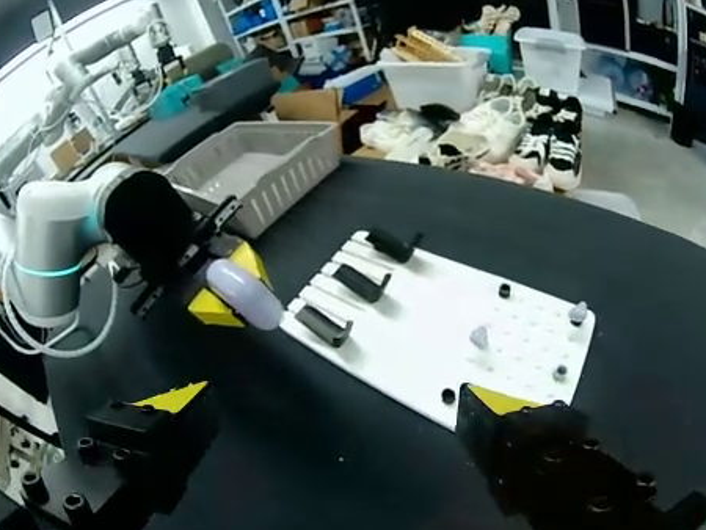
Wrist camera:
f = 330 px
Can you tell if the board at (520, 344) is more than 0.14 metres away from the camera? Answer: yes
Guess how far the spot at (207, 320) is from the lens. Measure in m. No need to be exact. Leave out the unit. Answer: 0.21
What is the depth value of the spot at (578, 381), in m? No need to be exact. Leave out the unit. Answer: 0.23
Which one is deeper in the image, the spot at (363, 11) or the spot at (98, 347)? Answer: spot at (363, 11)
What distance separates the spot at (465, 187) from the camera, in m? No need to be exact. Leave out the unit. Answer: 0.45
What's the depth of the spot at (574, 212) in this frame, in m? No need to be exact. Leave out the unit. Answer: 0.36
